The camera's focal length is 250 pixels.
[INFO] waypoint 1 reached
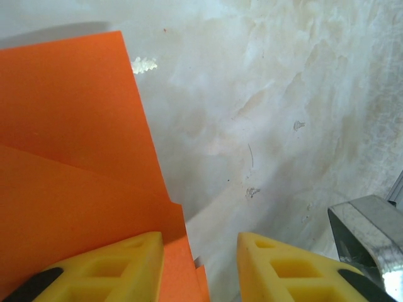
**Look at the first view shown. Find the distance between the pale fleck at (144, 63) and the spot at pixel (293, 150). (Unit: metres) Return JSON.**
{"estimate_m": 0.110}

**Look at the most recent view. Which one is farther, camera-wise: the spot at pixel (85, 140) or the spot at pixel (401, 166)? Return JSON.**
{"estimate": "spot at pixel (401, 166)"}

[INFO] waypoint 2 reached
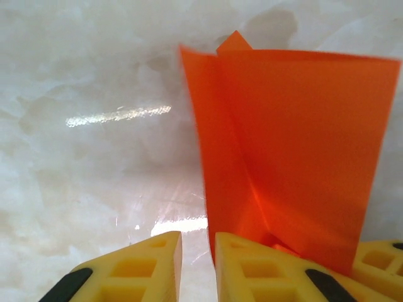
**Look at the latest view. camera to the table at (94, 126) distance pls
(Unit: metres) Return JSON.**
{"estimate_m": 0.129}

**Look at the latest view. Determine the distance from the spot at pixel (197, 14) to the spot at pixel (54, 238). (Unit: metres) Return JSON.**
{"estimate_m": 0.146}

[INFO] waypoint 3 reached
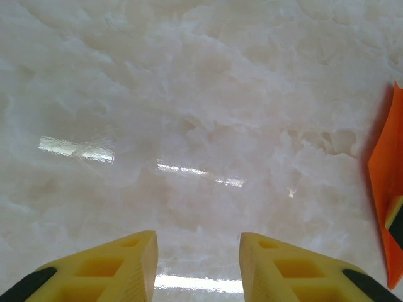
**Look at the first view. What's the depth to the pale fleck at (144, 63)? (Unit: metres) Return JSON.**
{"estimate_m": 0.077}

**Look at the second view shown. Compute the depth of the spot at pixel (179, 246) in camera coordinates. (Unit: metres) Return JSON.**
{"estimate_m": 0.082}

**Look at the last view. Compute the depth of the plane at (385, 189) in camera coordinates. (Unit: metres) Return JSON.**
{"estimate_m": 0.243}

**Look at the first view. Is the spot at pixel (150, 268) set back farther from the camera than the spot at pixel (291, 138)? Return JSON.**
{"estimate": false}

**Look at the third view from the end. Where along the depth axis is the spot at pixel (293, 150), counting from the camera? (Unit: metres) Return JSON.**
{"estimate_m": 0.152}

